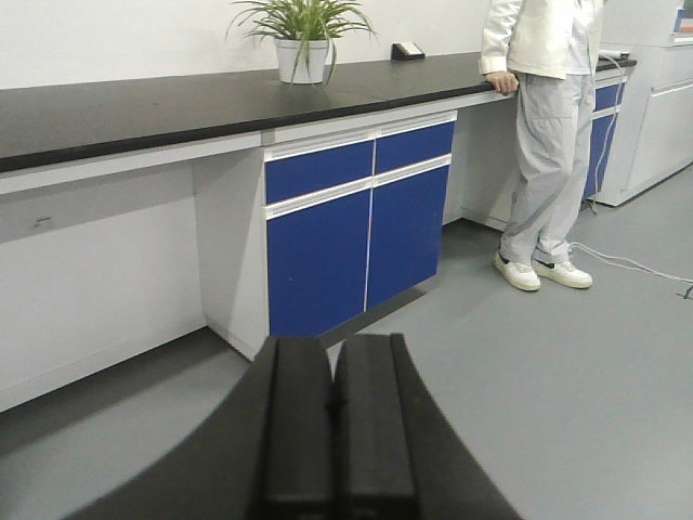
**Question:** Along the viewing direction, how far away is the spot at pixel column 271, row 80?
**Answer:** It's about 1.76 metres away.

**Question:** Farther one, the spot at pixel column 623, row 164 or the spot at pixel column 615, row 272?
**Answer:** Probably the spot at pixel column 623, row 164.

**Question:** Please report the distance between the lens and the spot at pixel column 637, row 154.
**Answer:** The camera is 2.84 metres from the spot at pixel column 637, row 154.

